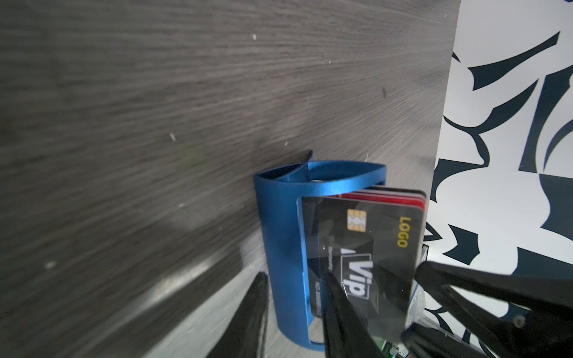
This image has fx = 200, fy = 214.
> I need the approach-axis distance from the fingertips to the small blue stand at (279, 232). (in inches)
0.4 inches
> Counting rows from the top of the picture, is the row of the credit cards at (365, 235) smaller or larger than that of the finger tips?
smaller
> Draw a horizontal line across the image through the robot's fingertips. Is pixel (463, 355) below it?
yes
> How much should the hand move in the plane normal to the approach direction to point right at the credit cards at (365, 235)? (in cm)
right by 3.4 centimetres; up by 2.5 centimetres
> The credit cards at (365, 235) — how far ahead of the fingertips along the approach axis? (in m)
0.006 metres
